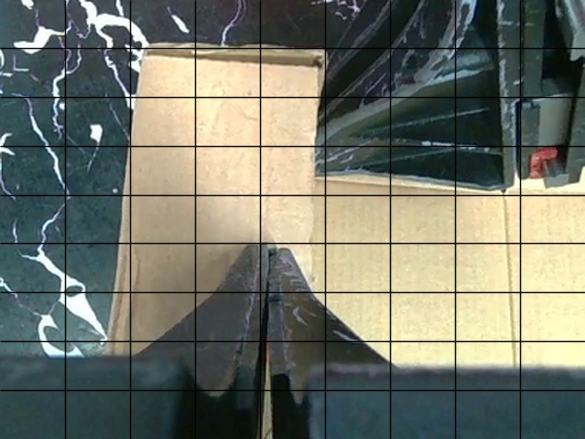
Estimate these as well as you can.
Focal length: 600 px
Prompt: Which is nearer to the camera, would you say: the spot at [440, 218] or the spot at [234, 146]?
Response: spot at [234, 146]

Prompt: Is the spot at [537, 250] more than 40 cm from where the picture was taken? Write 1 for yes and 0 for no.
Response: 0

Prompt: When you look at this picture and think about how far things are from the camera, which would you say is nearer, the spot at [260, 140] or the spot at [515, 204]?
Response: spot at [260, 140]

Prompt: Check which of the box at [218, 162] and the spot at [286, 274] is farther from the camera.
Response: box at [218, 162]

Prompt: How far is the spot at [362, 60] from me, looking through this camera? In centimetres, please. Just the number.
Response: 18.6

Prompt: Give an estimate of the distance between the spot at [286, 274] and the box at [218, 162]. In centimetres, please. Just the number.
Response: 4.8

